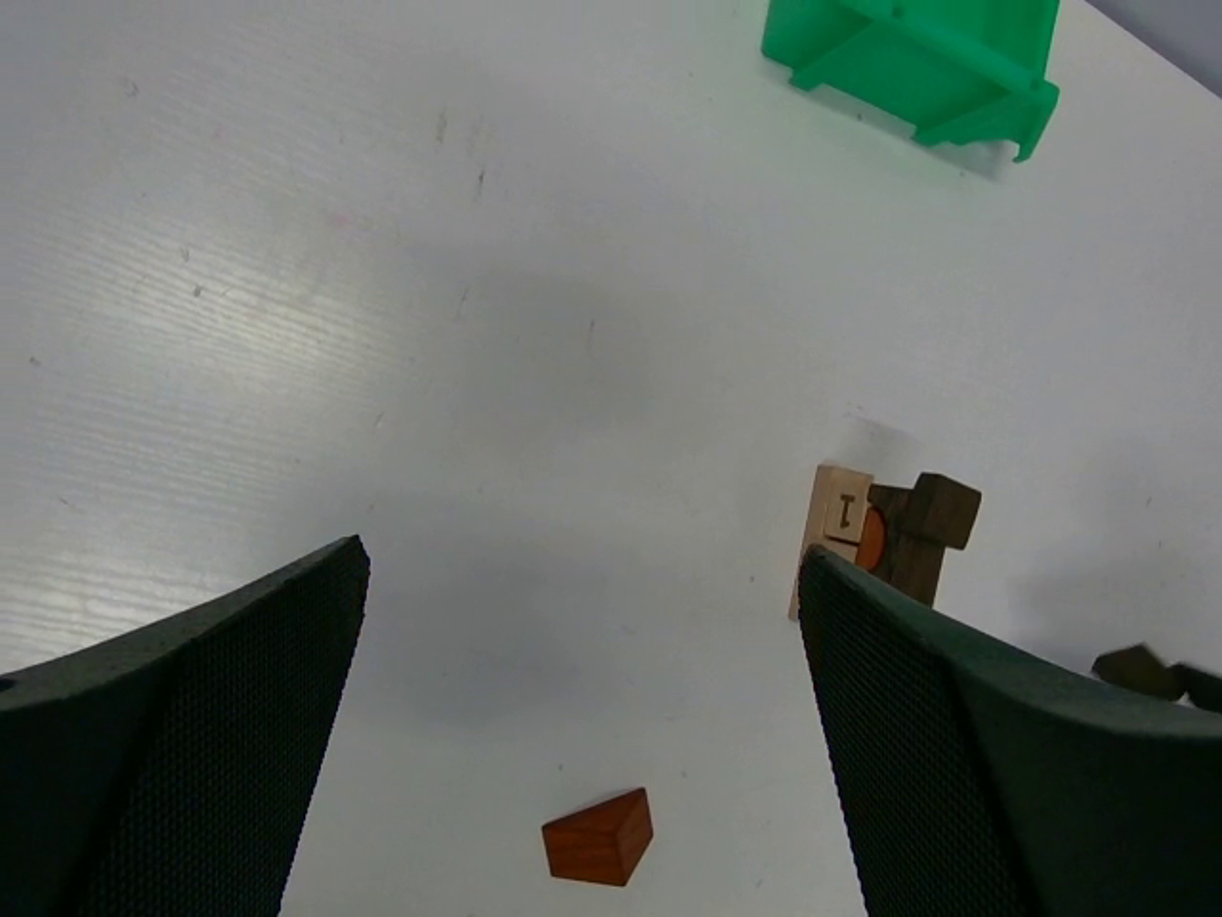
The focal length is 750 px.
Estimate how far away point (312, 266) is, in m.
0.324
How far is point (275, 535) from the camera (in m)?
0.325
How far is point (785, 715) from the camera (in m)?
0.426
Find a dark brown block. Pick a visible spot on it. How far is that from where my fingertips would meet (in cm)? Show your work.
Where the fingertips would meet: pixel (578, 552), depth: about 14.9 cm
Dark brown block: pixel (596, 845), depth: about 36.6 cm
Ahead = object depth - fingertip depth = 36.6 - 14.9 = 21.7 cm
Right of the fingertips: about 0.0 cm
Down from the fingertips: about 17.1 cm
Distance = sqrt(ahead^2 + right^2 + down^2) = sqrt(21.7^2 + 0.0^2 + 17.1^2) = 27.6 cm
